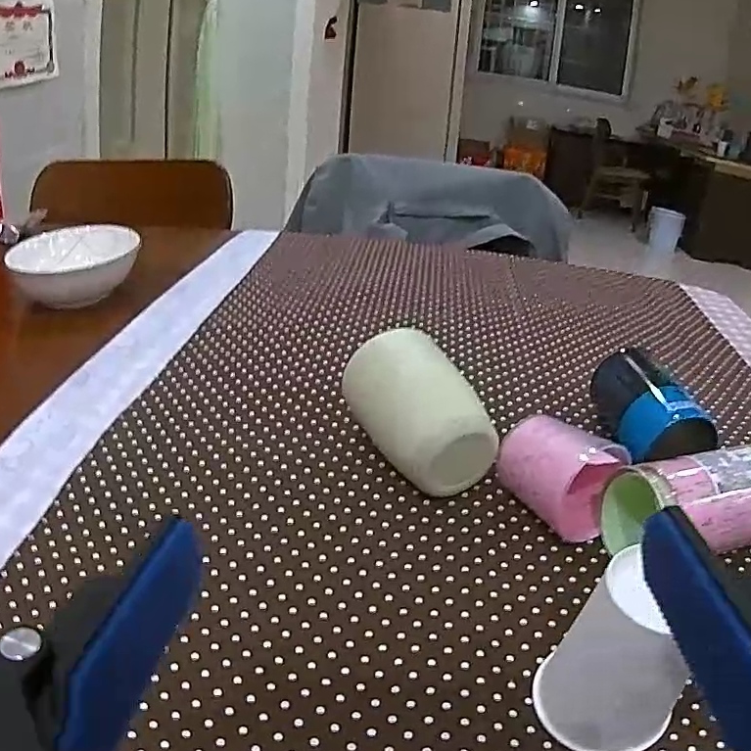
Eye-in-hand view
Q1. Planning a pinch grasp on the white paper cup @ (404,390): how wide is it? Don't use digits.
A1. seven centimetres

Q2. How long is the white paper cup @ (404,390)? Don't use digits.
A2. twelve centimetres

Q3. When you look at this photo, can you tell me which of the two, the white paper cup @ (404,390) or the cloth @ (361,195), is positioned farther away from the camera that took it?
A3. the cloth

